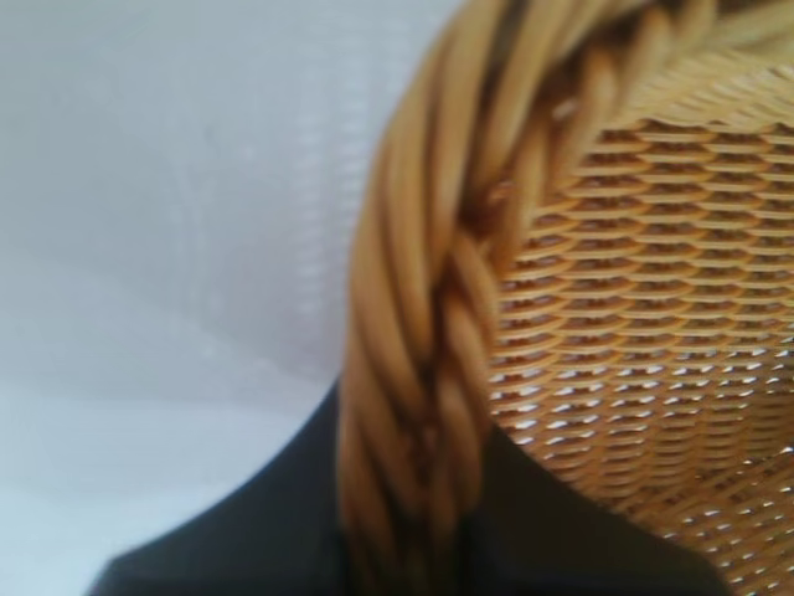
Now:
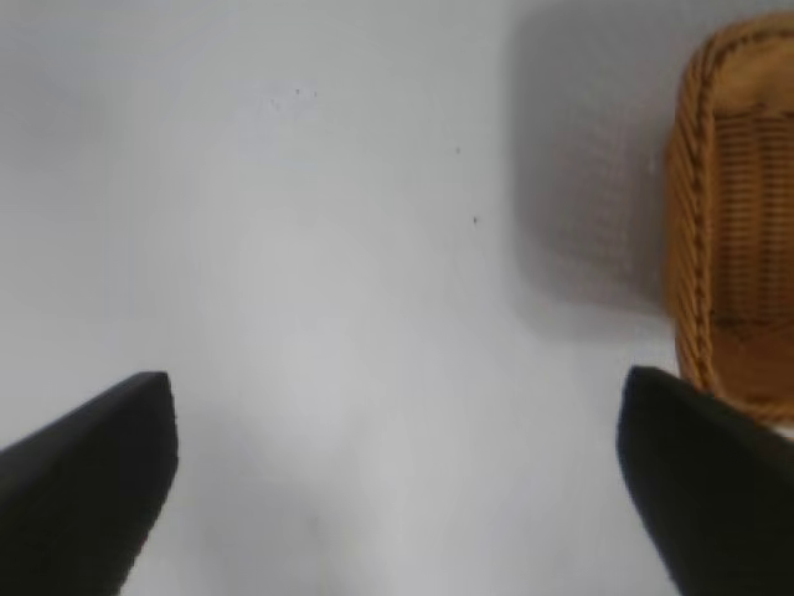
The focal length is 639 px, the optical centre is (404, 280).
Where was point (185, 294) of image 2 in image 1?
out of view
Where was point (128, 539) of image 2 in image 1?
on the gripper
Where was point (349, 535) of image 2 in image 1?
out of view
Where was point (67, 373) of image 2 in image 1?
out of view
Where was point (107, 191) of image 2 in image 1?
out of view
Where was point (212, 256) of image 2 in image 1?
out of view
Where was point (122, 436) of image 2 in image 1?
on the gripper
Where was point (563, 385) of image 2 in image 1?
out of view
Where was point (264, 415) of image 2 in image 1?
out of view
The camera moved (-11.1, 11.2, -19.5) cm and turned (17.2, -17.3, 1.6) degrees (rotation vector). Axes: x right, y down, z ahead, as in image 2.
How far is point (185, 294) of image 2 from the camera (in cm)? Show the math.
Match in image 1: out of view, so can't triangulate
Estimated depth ≈ 37.1 cm
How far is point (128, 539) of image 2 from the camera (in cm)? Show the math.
Match in image 1: it moves with the camera, so can't triangulate
Estimated depth ≈ 10.6 cm
